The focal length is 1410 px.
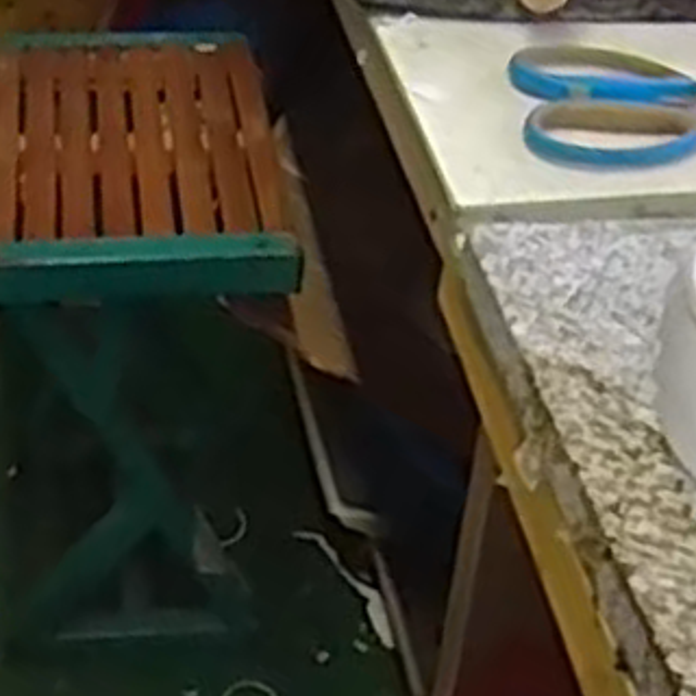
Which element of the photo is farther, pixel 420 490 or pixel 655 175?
pixel 420 490

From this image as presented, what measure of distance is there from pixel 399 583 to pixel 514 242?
82.0cm

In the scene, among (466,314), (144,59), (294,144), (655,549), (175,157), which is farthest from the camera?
(294,144)

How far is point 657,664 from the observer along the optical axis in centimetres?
44.5

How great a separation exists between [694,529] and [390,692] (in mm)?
903

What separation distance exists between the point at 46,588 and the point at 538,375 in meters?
0.884

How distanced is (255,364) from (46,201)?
0.538 meters

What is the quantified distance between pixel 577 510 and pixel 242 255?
563 millimetres

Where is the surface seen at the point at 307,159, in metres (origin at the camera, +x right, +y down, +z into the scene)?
(-0.044, -0.204, 1.518)

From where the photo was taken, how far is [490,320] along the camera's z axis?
576 millimetres

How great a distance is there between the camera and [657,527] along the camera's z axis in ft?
1.584

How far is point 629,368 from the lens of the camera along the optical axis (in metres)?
0.547

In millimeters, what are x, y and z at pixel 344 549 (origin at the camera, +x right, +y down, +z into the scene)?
(-4, 207, 1471)

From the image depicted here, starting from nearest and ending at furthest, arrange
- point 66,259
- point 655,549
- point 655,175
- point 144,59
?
point 655,549
point 655,175
point 66,259
point 144,59

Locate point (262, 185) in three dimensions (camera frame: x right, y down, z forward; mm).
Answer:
(-68, -129, 1110)

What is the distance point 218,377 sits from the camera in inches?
62.10

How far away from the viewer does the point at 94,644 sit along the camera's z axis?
132.4 centimetres

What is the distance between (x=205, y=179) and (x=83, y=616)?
1.551ft

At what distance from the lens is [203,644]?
1353 millimetres

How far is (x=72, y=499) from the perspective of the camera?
1.456m

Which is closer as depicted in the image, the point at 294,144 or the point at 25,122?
the point at 25,122

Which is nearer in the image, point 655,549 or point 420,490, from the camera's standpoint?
point 655,549

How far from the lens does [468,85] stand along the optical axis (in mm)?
736
